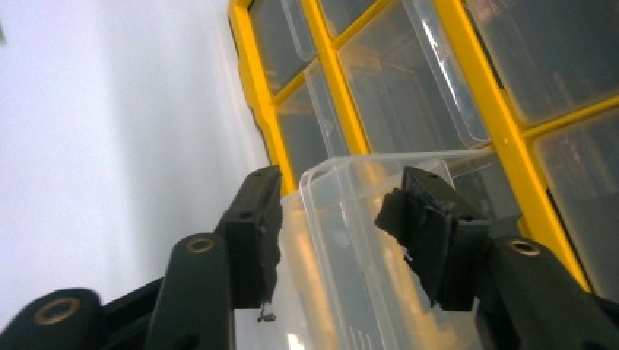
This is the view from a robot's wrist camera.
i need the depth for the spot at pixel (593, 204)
5.8 in

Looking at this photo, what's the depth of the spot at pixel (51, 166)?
8.5 in

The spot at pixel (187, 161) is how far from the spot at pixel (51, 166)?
3.7 in

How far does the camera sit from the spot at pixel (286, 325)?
11.1 in

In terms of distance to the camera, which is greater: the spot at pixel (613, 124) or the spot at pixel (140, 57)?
the spot at pixel (140, 57)

